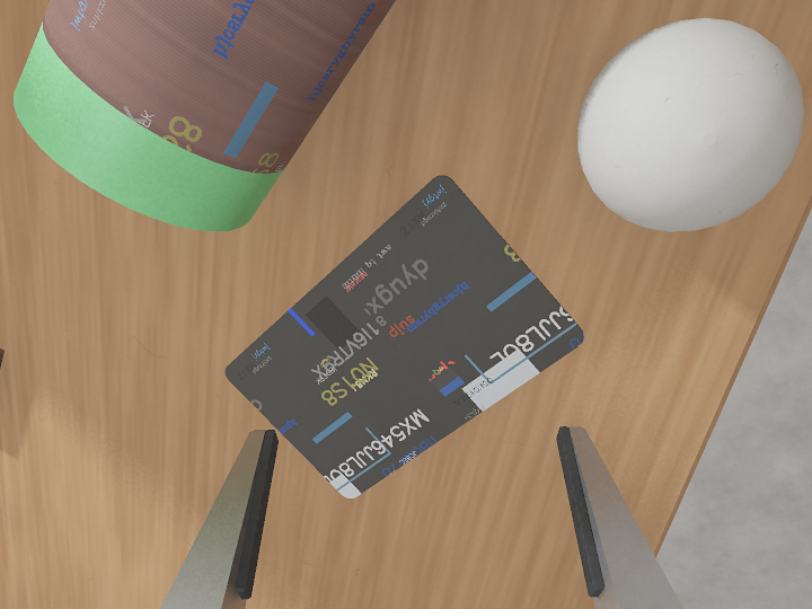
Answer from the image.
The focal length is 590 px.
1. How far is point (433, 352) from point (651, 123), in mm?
~79 millimeters
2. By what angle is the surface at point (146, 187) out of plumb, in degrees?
~57 degrees
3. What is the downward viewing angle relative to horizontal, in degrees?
~66 degrees
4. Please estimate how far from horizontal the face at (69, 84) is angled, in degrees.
~12 degrees
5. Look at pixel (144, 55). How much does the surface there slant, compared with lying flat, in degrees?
~11 degrees
